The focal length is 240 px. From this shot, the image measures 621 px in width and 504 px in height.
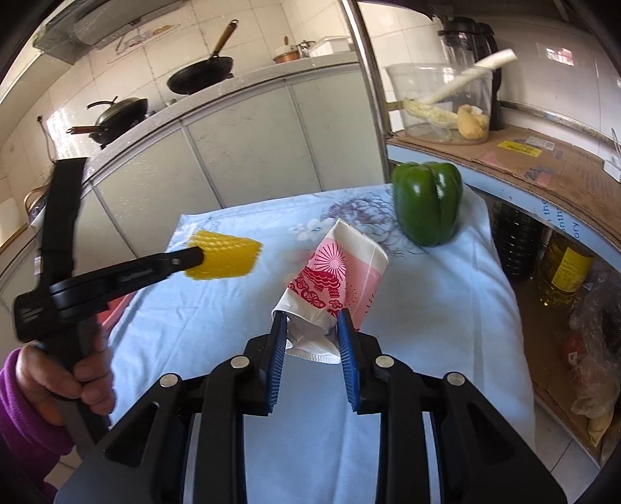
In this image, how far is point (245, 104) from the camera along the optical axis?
2.228ft

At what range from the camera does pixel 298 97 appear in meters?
0.744

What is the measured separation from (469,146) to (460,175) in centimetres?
22.4

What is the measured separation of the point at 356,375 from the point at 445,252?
7.86 inches

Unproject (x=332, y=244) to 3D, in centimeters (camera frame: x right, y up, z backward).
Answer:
(1.4, 0.8, -15.4)

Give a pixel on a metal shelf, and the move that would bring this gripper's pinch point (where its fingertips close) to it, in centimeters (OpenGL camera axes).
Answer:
(479,179), offset (26.0, 15.6, -16.2)

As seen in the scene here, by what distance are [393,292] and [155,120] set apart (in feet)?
2.694

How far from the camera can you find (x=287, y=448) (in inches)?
5.05

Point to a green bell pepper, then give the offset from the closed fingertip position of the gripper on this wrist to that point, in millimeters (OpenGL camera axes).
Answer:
(427, 202), offset (108, 87, -73)

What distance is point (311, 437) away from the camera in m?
0.132

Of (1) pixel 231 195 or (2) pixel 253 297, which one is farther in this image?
(1) pixel 231 195

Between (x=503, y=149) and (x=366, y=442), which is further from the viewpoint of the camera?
(x=503, y=149)

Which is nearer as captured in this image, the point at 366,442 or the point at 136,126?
the point at 366,442

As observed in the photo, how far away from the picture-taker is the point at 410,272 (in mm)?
222

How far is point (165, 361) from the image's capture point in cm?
21.6

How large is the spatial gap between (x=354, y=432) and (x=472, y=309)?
0.136 metres

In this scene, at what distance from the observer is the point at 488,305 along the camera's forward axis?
159 mm

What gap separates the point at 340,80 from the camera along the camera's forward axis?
766 millimetres

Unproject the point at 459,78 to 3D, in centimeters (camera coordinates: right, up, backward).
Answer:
(28.5, 34.2, -29.7)
